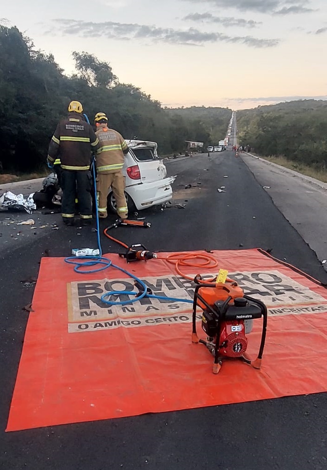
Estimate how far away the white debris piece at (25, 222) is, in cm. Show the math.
Edges: (18, 223), (34, 223)
True size ≈ 32.9 cm
Apparent size = 34 − 18 = 16 px
Focal length ≈ 400 px
Depth = focal length × true size ÷ apparent size = 400 × 32.9 ÷ 16 = 822.5 cm
